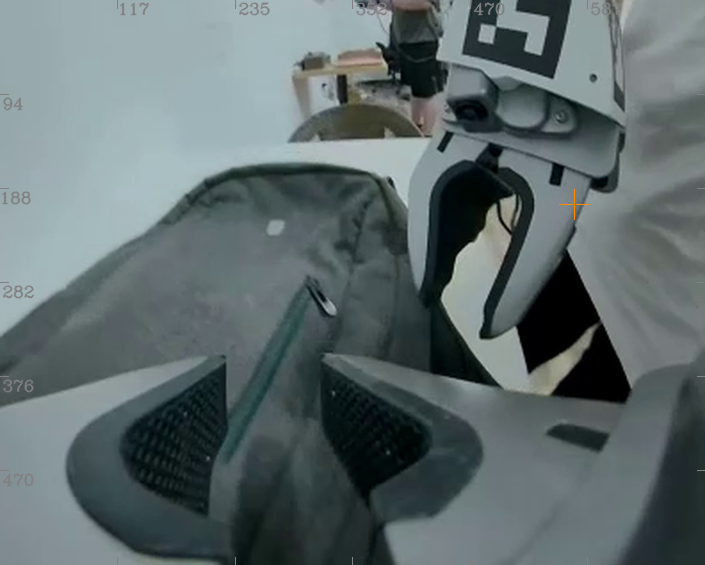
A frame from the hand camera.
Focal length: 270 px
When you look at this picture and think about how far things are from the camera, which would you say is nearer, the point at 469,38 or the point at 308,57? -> the point at 469,38
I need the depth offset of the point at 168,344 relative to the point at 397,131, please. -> -33.2 in
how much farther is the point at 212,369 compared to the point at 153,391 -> 1.0 in
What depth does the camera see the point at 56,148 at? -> 8.6 in
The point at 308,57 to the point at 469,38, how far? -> 73.6 in
